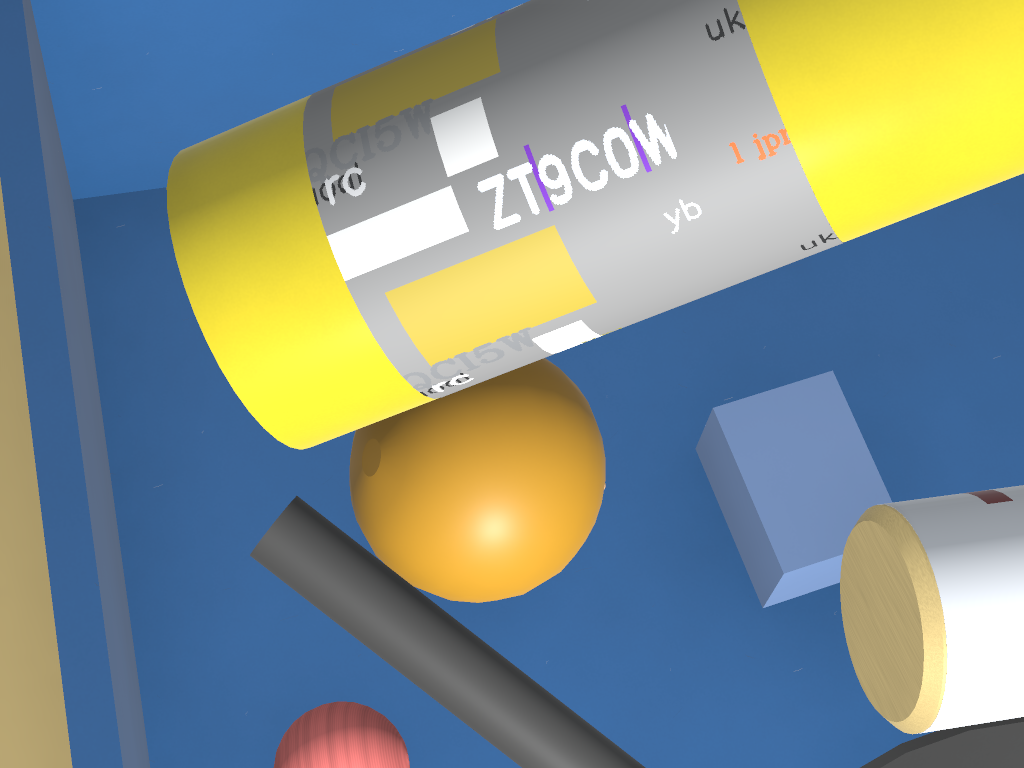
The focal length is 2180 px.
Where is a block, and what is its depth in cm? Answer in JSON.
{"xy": [790, 483], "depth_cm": 67.4}
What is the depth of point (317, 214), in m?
0.544
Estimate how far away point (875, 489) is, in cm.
67.5
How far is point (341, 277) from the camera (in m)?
0.544
